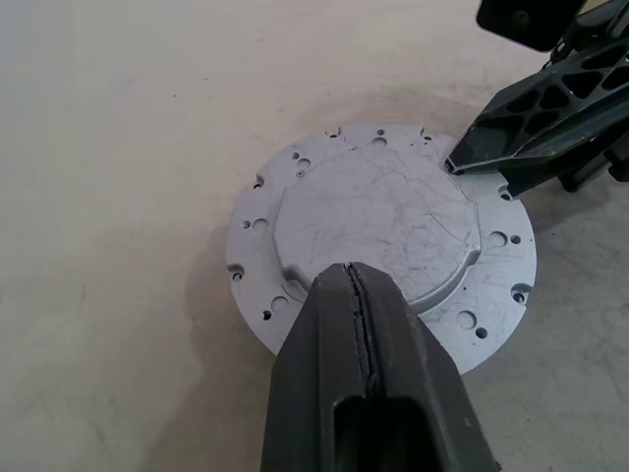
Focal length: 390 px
**how far is pixel (16, 302) from the lid located at (378, 221) in real life**
roughly 145 mm

**What depth does the camera see pixel (16, 302) at?**
roughly 151 mm

**Checking: how far is the lid located at (378, 221) from my camera right now?**
roughly 115 mm

**What's the distance to pixel (283, 187) from the camera position?**
roughly 132 mm

**Pick the farther one: pixel (600, 91) or pixel (12, 295).**
pixel (12, 295)

**Quick one: depth of pixel (314, 214)?**
roughly 119 mm

**Does pixel (627, 292) fall at a range of less than 320 mm from the camera?**
yes

